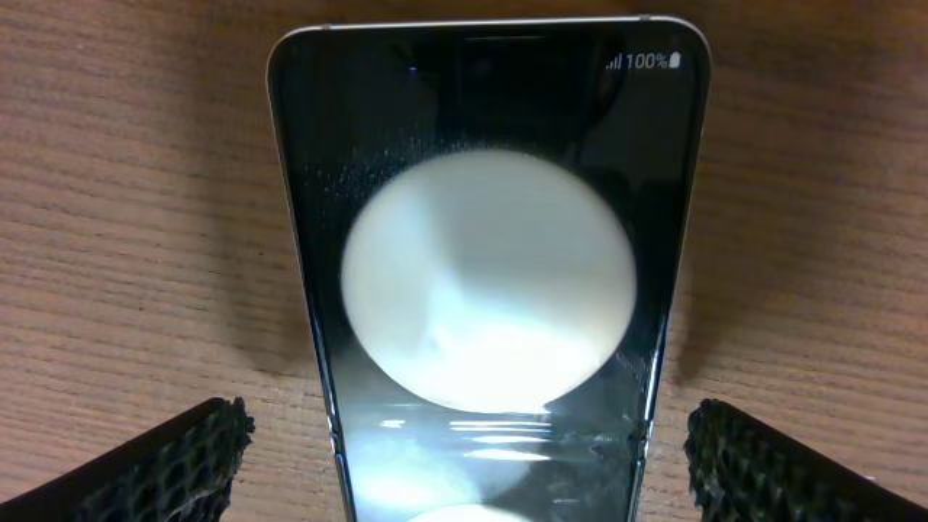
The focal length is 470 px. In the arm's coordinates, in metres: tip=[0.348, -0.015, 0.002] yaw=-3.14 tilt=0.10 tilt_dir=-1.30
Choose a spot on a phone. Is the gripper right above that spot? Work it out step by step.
Phone: pixel (487, 139)
Where the gripper would land: (464, 413)
Offset right in the image ≈ 0.003 m
Offset up in the image ≈ 0.056 m
Image right, in the arm's axes = (cos(yaw), sin(yaw)) = (cos(-3.14), sin(-3.14)) = (-1.000, -0.002)
Image up, in the arm's axes = (-sin(yaw), cos(yaw)) = (0.002, -1.000)
Move = offset right * image right + offset up * image up = 0.003 * (-1.000, -0.002) + 0.056 * (0.002, -1.000) = (-0.003, -0.056) m
Goal = tip + move = (0.348, -0.015) + (-0.003, -0.056) = (0.345, -0.071) m
Distance to move = sqrt((-0.003)^2 + (-0.056)^2) = 0.056 m
Lined up (within 0.02 m)? 0.056 >= 0.02, so no
